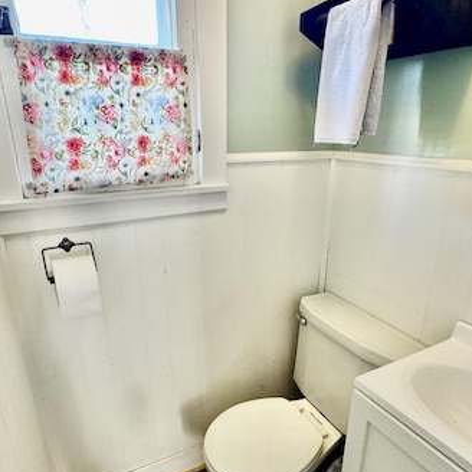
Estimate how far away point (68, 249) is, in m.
1.145
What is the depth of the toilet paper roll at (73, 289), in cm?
111.6
